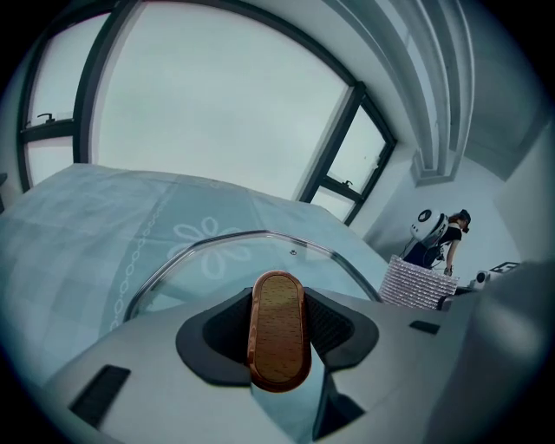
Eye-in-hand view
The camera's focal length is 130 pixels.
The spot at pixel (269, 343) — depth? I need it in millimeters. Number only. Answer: 68
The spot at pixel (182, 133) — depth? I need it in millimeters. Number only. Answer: 574
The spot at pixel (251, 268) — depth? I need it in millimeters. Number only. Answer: 223
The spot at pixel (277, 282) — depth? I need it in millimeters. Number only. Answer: 99
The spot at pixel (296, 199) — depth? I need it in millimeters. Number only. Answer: 1159
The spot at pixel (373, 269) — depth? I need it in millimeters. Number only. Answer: 394
